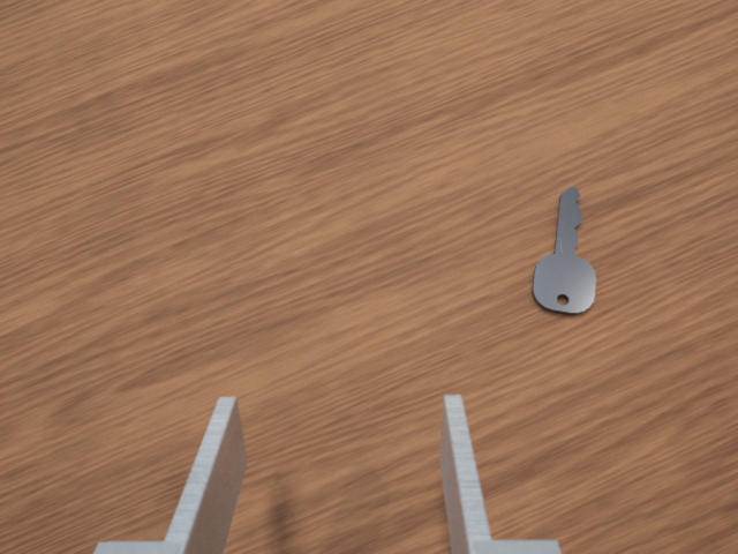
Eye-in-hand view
Is the key near column 565, row 264 nearer than 3 inches to the camera or not? Return a boolean. false
The surface at column 233, row 375 — depth? 7.4 inches
Can you measure the surface at column 715, row 353 to the key near column 565, row 264? 2.2 inches
For this image, determine the depth of the surface at column 217, row 232. 8.1 inches
In the actual world, the surface at column 645, row 216 is how far from the surface at column 217, row 232? 6.2 inches
Which of these two is further from the camera: the surface at column 30, row 523, the surface at column 468, row 94? the surface at column 468, row 94
Depth of the surface at column 645, row 216 from the viewer? 7.6 inches
